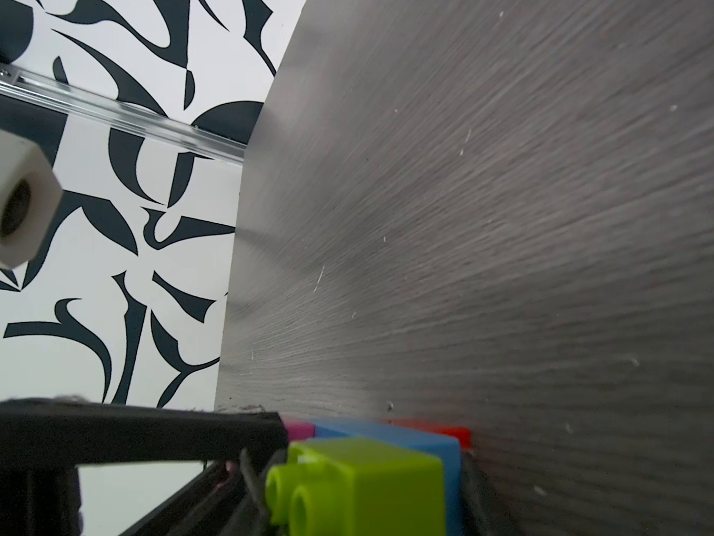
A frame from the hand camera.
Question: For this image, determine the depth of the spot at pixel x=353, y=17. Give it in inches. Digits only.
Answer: 10.7

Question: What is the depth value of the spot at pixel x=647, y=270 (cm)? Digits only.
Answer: 6.9

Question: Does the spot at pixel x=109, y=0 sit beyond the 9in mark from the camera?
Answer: yep

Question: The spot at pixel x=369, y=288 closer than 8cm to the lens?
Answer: nope

